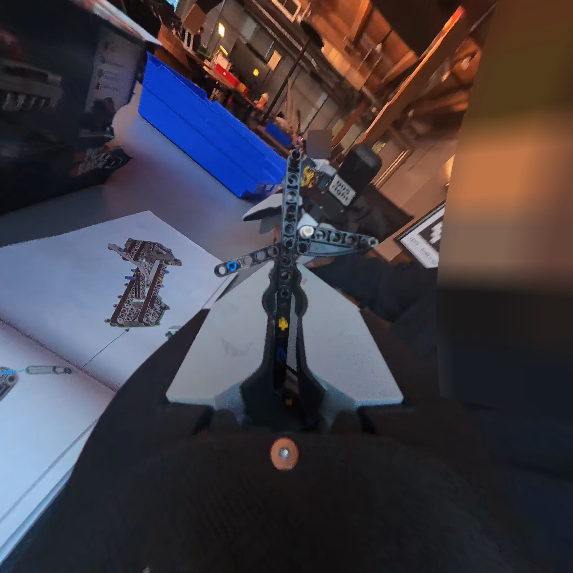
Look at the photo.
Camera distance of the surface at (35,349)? Its depth is about 4.5 in.
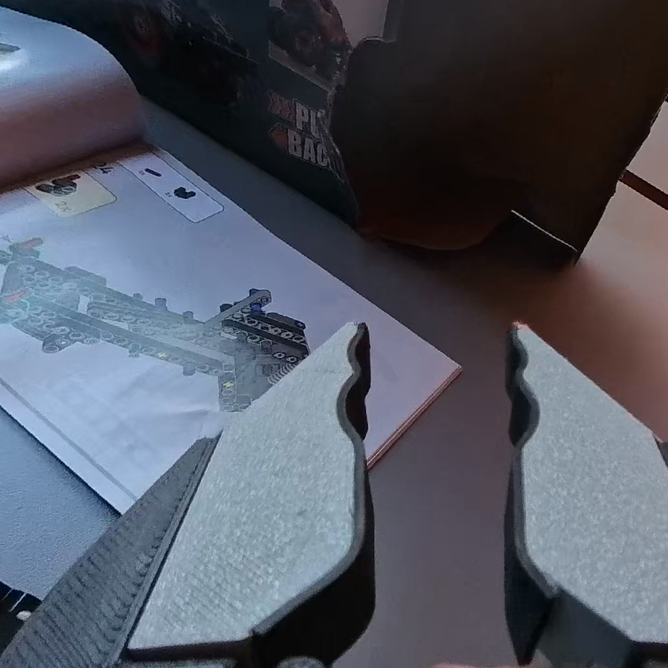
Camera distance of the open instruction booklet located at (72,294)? Its depth is about 9.1 in.
